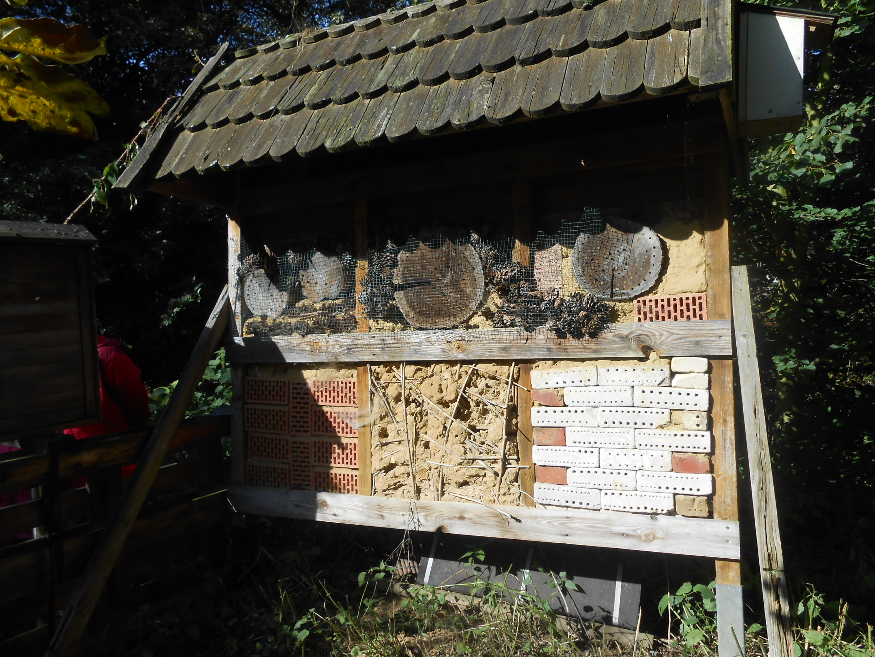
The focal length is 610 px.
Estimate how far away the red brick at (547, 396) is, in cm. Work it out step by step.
Edge pixels: (531, 397), (563, 397)
True size ≈ 18.9 cm
Size in the image = 563 − 531 = 32 px
Distance = focal length × true size ÷ size in the image = 610 × 18.9 ÷ 32 = 360.3 cm
